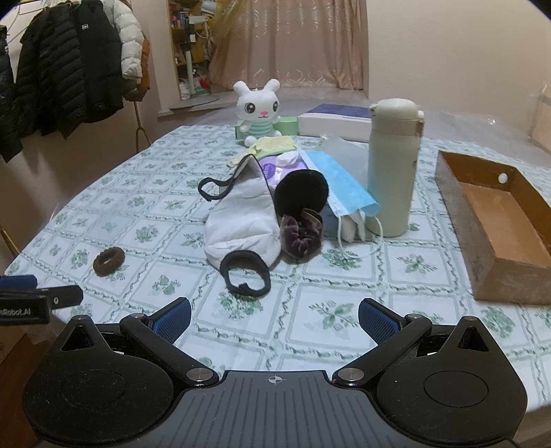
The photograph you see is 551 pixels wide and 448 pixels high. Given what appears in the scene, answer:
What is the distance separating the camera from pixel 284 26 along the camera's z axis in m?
1.61

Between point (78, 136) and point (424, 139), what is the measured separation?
1.67 m

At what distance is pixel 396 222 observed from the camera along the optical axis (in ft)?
1.06

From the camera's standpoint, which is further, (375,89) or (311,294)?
(375,89)

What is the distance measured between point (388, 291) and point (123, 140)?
1766mm

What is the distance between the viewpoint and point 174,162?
61.2 cm

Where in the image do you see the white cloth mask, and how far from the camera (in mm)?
(241,221), 313 mm

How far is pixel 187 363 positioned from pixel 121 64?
132.5 cm

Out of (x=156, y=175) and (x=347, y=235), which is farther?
(x=156, y=175)

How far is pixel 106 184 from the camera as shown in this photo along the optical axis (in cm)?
55.4

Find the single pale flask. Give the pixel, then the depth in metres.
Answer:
(393, 165), 0.280 metres

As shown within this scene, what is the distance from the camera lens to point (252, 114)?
24.01 inches

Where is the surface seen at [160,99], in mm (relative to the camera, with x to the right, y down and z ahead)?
(-839, -1023, 1565)

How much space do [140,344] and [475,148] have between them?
0.94 m

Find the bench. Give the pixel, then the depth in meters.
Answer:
[344,331], 0.230 meters

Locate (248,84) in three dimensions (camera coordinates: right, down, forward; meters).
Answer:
(-0.236, -1.384, 2.031)

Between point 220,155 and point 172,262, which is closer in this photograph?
point 172,262

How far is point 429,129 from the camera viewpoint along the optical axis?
0.76m

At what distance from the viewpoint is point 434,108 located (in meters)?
1.15

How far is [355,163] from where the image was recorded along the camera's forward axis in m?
0.38
